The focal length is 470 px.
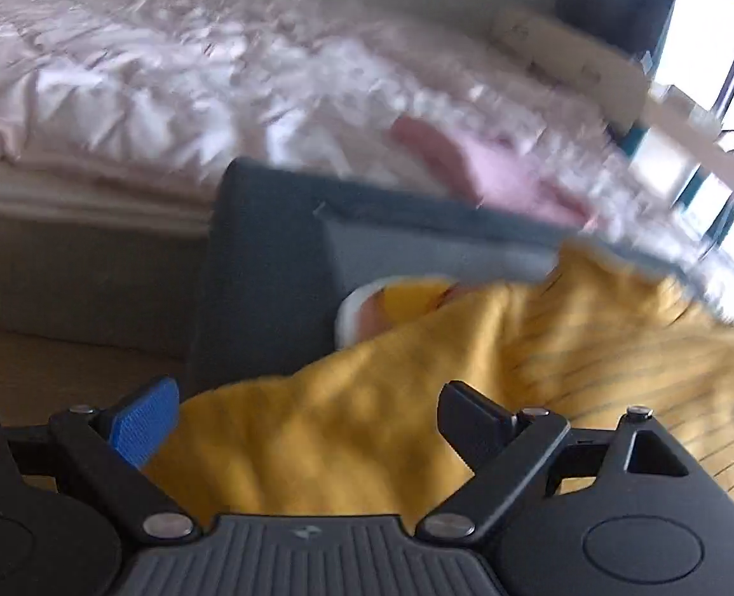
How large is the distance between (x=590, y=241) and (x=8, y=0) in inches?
53.16

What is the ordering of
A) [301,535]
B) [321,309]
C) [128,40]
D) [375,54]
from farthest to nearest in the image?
[375,54]
[128,40]
[321,309]
[301,535]

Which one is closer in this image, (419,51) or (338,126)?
(338,126)

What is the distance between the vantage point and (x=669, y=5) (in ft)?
3.956

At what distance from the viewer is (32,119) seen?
1.154 feet

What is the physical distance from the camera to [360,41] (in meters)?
1.168

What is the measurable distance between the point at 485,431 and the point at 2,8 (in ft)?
4.178

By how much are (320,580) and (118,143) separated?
0.419 metres

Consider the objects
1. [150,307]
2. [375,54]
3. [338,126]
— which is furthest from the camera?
[375,54]

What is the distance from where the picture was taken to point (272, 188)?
1.055ft

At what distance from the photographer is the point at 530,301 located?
278 millimetres

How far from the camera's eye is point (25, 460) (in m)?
0.071

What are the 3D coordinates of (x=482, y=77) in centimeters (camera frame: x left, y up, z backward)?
(-31.8, 57.1, -113.8)

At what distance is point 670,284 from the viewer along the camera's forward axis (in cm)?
35.0

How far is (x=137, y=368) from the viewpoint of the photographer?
0.456m

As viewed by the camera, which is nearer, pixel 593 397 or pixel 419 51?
pixel 593 397

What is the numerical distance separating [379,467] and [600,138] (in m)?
1.110

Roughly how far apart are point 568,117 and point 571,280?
3.015 ft

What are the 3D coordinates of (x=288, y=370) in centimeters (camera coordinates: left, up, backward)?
(3.5, -3.3, -21.0)

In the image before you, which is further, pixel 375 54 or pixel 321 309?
pixel 375 54

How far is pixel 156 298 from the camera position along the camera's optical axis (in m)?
0.429

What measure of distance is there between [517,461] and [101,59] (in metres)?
0.712

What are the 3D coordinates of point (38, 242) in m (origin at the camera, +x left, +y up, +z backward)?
(0.300, 0.048, -0.361)
